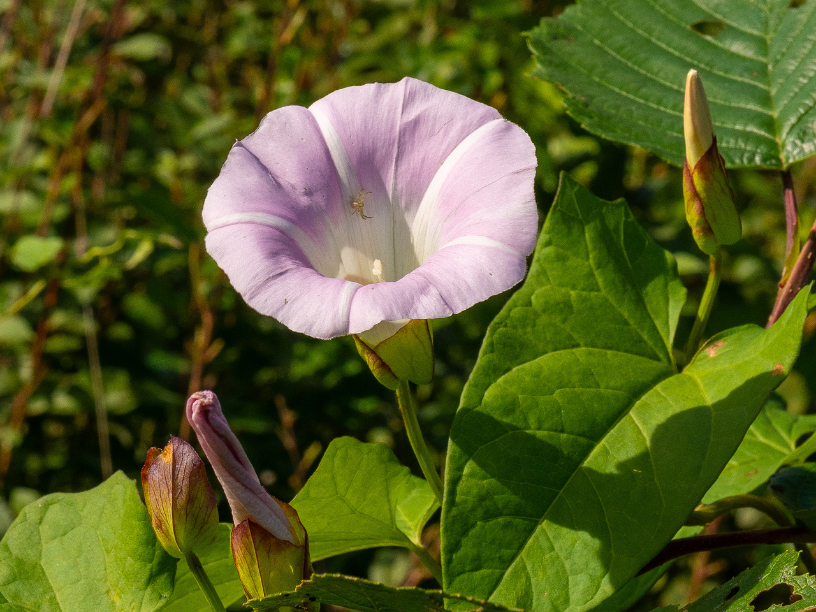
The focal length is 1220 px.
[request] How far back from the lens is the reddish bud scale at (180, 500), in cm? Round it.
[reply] 19 cm
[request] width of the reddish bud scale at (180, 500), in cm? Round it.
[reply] 1 cm
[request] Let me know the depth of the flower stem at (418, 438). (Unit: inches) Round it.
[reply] 8 in
